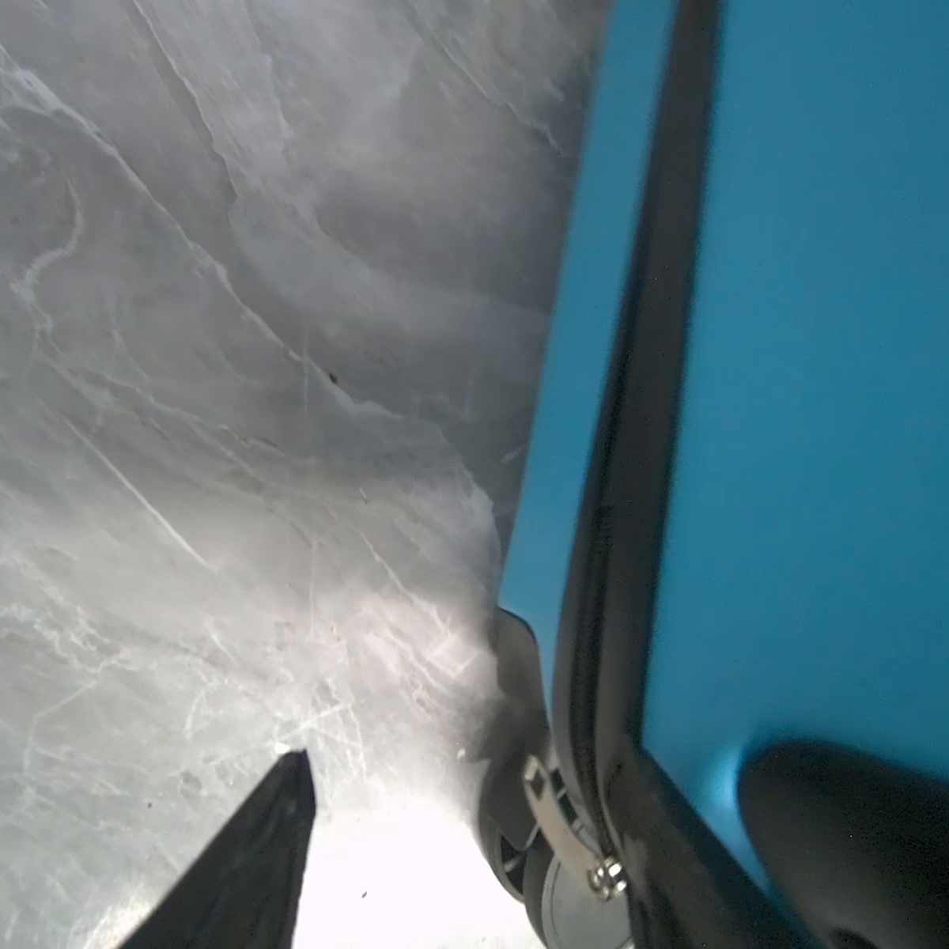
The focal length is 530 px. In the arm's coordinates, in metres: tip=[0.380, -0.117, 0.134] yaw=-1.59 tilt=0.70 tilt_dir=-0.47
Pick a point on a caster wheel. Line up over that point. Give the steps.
Caster wheel: pixel (550, 887)
Going straight down, the gripper lands at: (359, 668)
Error right in the picture ≈ 0.062 m
Error up in the picture ≈ -0.068 m
Picture right, in the arm's axes = (cos(yaw), sin(yaw)) = (cos(-1.59), sin(-1.59)) = (-0.019, -1.000)
Picture up, in the arm's axes = (-sin(yaw), cos(yaw)) = (1.000, -0.019)
Move = error right × picture right + error up × picture up = 0.062 × (-0.019, -1.000) + (-0.068) × (1.000, -0.019) = (-0.069, -0.061) m
Goal = tip + move = (0.380, -0.117) + (-0.069, -0.061) = (0.311, -0.178) m
Distance to move = √((-0.069)² + (-0.061)²) = 0.092 m
Already lined up (within 0.02 m)? 0.092 ≥ 0.02, so no
